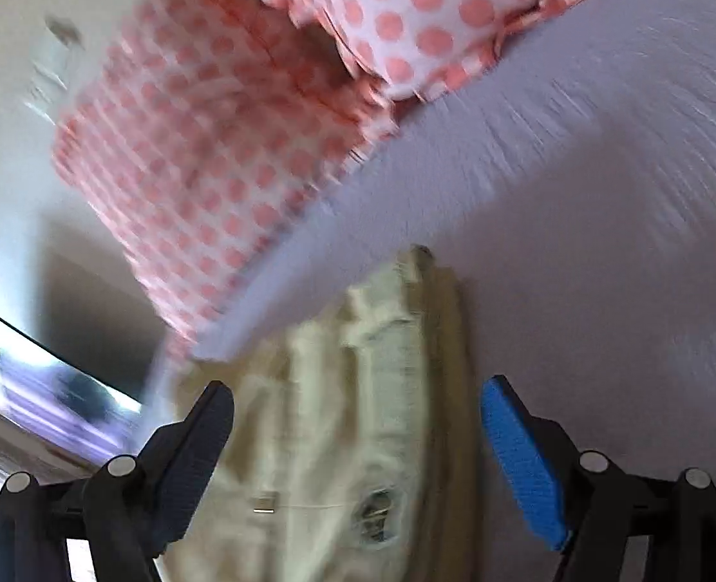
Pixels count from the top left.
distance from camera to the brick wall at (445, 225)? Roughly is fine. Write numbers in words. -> no brick wall in view
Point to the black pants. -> no black pants in view
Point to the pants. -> (359, 441)
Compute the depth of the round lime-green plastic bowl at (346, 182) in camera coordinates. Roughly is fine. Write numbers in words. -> can't see any round lime-green plastic bowl
